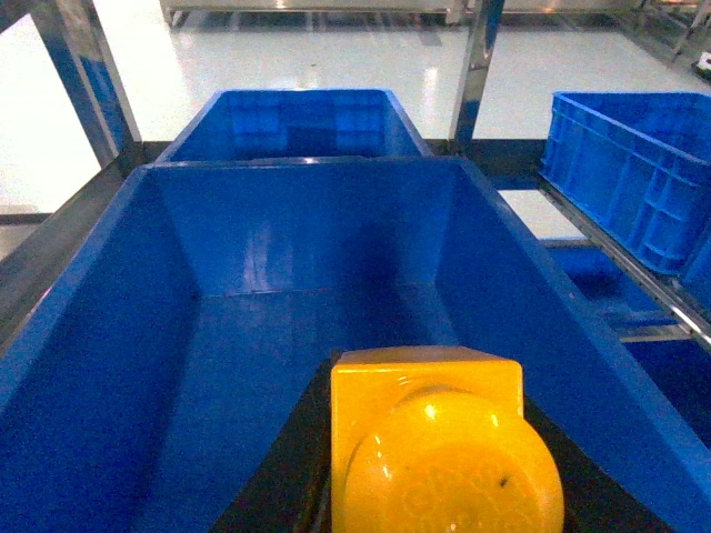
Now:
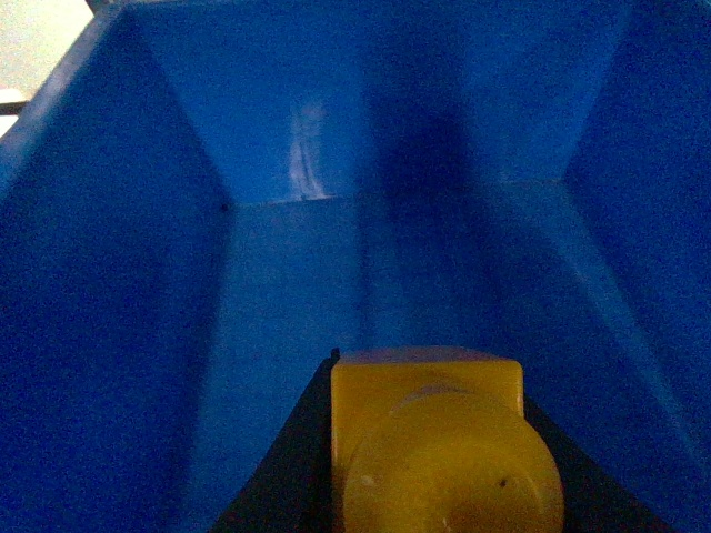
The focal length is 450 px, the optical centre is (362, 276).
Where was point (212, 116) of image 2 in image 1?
[194, 234]
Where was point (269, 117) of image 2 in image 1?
[233, 236]
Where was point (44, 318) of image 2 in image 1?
[98, 343]
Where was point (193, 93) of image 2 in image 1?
[183, 220]
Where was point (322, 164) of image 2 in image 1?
[268, 269]
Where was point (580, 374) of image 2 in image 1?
hidden
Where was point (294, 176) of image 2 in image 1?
[247, 276]
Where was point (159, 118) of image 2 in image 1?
[160, 234]
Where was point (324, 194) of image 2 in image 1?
[268, 290]
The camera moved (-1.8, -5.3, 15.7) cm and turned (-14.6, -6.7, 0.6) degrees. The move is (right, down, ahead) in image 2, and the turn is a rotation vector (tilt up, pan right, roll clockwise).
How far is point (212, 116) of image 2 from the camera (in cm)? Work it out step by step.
Same point in image 1: (194, 234)
Lens distortion: small
Without the rotation = (194, 234) rotated by (14.6, 6.7, -0.6) degrees = (243, 118)
Parallax in x = 243 - 212 = 31 px
Pixels from centre = 243 - 362 = -119 px
Depth = (focal length * move right - pixels from centre * move ahead) / parallax = (450 * (-1.8) - (-119) * 15.7) / 31 = (-810 - (-1868.3)) / 31 = 1058.3 / 31 = 34.1 cm
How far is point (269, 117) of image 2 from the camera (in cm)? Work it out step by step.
Same point in image 1: (233, 236)
Lens distortion: small
Without the rotation = (233, 236) rotated by (14.6, 6.7, -0.6) degrees = (282, 119)
Parallax in x = 282 - 269 = 13 px
Pixels from centre = 282 - 362 = -80 px
Depth = (focal length * move right - pixels from centre * move ahead) / parallax = (450 * (-1.8) - (-80) * 15.7) / 13 = (-810 - (-1256)) / 13 = 446 / 13 = 34.3 cm
